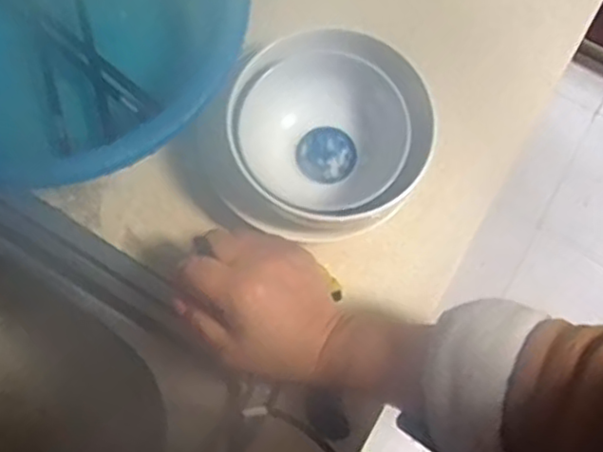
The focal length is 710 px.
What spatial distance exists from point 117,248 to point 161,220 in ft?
0.136

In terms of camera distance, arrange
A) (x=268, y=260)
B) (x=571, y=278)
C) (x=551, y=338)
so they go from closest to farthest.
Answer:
(x=551, y=338), (x=268, y=260), (x=571, y=278)

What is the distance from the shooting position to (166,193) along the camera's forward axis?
0.573 m

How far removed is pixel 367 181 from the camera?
509 millimetres

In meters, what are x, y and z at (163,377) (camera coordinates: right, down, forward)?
(-0.109, 0.119, 0.562)

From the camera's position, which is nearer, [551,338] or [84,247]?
[551,338]

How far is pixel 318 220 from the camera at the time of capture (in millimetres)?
504

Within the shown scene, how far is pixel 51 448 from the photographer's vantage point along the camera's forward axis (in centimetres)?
73.3

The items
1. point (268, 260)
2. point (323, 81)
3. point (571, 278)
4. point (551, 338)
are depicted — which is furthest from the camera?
point (571, 278)

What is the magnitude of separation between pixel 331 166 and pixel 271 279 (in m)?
0.124

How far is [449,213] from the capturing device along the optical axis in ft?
1.909

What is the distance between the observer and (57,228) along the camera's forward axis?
0.558 meters

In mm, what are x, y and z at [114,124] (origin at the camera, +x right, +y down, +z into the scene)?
(-146, -79, 544)

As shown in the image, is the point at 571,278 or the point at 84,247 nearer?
the point at 84,247

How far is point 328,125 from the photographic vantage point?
55.7cm

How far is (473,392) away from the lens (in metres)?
0.390

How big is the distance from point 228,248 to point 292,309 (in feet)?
0.204

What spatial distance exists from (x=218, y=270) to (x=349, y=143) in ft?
0.509

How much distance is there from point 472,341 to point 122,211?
0.305 m

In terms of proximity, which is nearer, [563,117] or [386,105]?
[386,105]

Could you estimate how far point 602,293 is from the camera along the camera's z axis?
4.604 ft

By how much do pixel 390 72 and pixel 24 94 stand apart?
297 millimetres

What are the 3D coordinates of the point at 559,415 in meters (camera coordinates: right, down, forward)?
(0.135, 0.099, 0.379)
